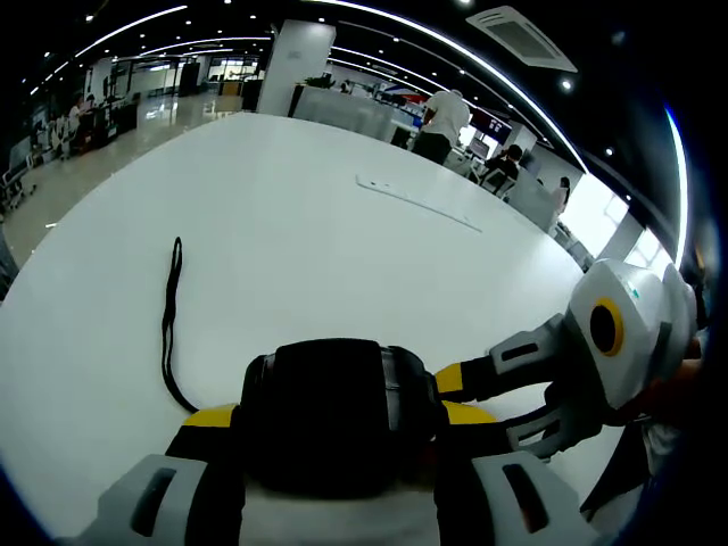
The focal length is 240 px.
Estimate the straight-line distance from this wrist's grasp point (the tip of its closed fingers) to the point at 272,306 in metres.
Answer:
0.10

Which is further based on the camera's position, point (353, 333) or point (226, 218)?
point (226, 218)

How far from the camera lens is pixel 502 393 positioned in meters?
0.12

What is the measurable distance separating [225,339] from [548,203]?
155.9 cm

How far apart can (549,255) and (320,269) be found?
67.2 centimetres

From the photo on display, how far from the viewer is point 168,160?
286 millimetres

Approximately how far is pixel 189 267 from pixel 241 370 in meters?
0.10

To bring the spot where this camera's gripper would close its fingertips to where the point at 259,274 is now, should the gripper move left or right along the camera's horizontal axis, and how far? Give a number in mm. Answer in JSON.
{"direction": "left", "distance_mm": 81}

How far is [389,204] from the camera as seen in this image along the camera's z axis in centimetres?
34.5

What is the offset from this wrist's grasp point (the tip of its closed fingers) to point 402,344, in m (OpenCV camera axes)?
(0.036, -0.014, 0.071)

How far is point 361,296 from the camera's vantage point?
208 millimetres

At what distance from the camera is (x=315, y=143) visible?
0.47 m

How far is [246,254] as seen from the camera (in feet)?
0.66

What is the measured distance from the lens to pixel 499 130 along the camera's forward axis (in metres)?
3.82

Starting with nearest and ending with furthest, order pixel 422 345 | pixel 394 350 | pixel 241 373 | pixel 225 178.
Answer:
pixel 394 350
pixel 241 373
pixel 422 345
pixel 225 178

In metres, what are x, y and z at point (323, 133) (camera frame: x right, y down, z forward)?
(-0.080, -0.423, 0.560)

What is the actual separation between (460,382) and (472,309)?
12.3 cm

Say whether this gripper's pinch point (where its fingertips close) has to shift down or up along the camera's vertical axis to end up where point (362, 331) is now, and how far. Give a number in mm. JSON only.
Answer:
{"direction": "up", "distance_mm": 25}

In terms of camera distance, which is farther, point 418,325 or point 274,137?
point 274,137

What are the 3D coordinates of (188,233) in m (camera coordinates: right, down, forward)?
(-0.165, -0.055, 0.197)

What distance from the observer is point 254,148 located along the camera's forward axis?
37.6cm

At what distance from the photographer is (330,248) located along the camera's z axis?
0.24 metres

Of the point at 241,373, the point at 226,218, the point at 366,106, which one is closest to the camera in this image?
the point at 241,373

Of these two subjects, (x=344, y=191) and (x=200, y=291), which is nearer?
(x=200, y=291)

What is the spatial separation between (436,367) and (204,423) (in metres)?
0.17

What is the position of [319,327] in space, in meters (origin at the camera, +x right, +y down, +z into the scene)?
(-0.025, 0.029, 0.176)

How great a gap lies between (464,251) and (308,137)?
17.84 inches
